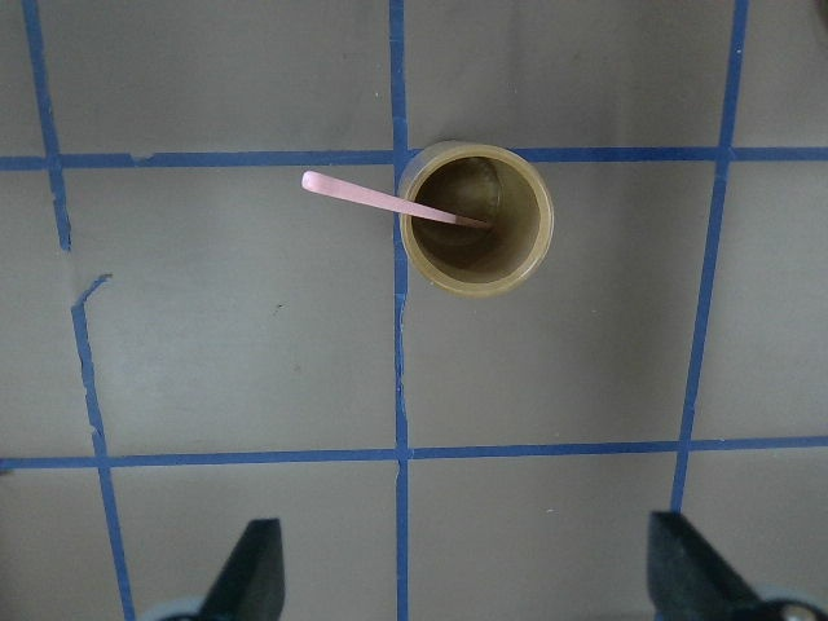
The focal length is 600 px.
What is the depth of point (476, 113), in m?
0.421
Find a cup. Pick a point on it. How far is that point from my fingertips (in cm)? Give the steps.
Where the fingertips would meet: at (460, 527), depth ≈ 16.0 cm
Cup: at (481, 181), depth ≈ 42.1 cm
Forward = object depth − fingertip depth = 42.1 − 16.0 = 26.1 cm
Right of the fingertips ≈ 3.4 cm
Down from the fingertips ≈ -14.8 cm
Distance = √(forward² + right² + down²) = √(26.1² + 3.4² + (-14.8)²) = 30.2 cm
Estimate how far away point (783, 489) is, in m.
0.519
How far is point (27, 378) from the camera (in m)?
0.465
